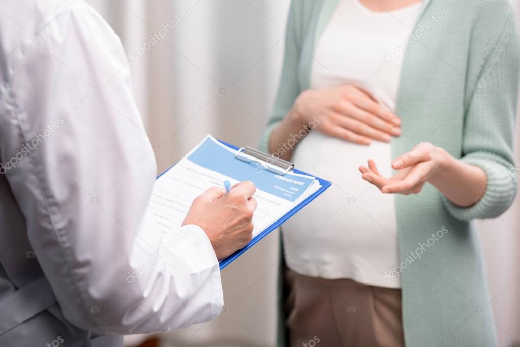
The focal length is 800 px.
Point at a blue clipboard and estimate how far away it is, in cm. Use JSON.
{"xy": [274, 224], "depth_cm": 118.2}
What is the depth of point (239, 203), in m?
1.181
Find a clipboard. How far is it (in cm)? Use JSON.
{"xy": [277, 169], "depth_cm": 128.9}
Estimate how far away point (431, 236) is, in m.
1.402
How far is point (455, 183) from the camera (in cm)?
134.8
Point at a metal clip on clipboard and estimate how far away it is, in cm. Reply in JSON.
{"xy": [265, 160], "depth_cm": 131.2}
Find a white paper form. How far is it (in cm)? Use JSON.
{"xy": [215, 174], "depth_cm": 131.3}
